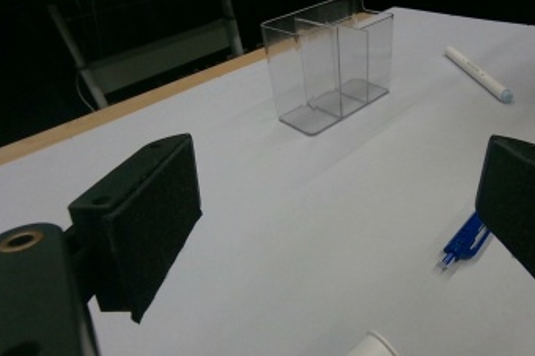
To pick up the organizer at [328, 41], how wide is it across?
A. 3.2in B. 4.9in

B.

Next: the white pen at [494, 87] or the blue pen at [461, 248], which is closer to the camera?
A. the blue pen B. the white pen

A.

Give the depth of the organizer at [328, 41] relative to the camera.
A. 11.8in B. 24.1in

A.

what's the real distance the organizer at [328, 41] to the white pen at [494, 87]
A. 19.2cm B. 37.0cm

A.

